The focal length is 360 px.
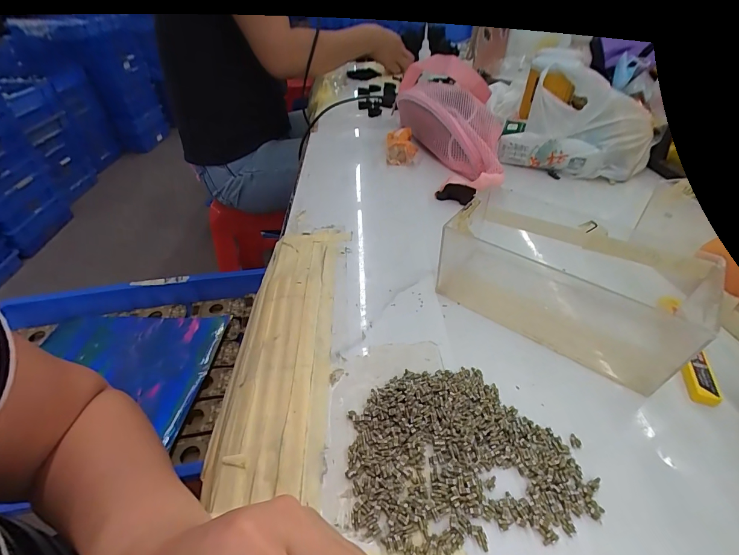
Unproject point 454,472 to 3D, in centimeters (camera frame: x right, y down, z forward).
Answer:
(5.0, 11.4, 21.1)

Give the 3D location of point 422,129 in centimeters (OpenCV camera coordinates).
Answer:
(8.4, -23.3, 56.5)

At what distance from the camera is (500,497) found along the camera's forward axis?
0.204 metres

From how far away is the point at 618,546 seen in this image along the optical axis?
187 millimetres

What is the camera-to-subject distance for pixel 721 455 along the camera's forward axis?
22.4cm

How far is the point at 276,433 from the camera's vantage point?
0.739 ft

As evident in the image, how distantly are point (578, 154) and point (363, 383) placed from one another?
42.5 centimetres

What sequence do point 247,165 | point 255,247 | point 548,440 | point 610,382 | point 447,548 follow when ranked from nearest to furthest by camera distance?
point 447,548
point 548,440
point 610,382
point 247,165
point 255,247

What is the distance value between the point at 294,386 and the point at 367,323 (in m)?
0.082

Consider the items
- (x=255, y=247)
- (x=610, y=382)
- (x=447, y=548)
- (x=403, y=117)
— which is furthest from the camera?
(x=255, y=247)

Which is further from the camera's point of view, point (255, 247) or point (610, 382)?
point (255, 247)

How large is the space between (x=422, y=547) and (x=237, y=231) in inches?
39.79

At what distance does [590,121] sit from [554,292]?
283 mm

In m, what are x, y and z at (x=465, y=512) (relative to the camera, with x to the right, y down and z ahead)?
(0.053, 0.129, 0.197)

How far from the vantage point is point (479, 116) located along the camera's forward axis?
52.1 cm

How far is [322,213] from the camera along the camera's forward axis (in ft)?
1.398

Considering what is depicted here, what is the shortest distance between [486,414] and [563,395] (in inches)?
2.45

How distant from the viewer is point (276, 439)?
0.223 meters

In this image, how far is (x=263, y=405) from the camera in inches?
9.45

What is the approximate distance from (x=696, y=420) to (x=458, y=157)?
388mm

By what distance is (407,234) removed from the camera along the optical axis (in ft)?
1.580

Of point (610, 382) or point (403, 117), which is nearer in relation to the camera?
point (610, 382)

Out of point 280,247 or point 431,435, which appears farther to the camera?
point 280,247
